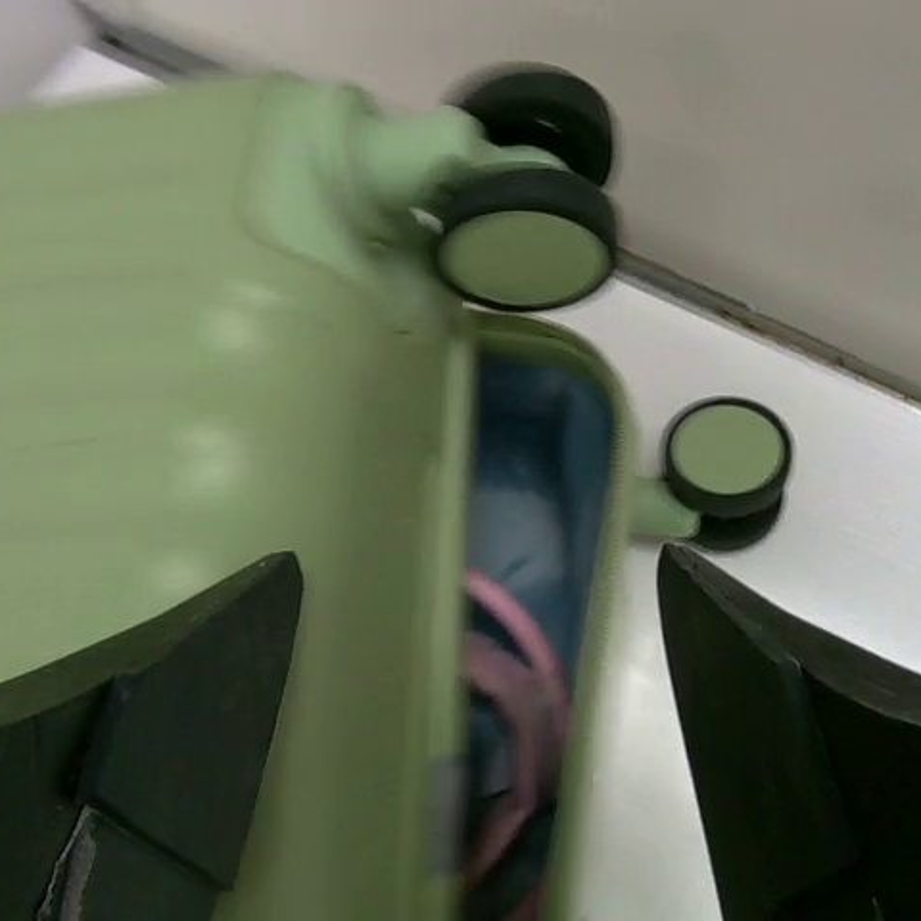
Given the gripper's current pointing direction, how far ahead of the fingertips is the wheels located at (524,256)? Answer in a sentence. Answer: The fingertips would draw even with the wheels located at (524,256) after a forward move of 91 mm.
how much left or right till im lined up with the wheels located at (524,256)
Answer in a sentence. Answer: I need to move sideways to line up with the wheels located at (524,256), and the move is 11 mm right.
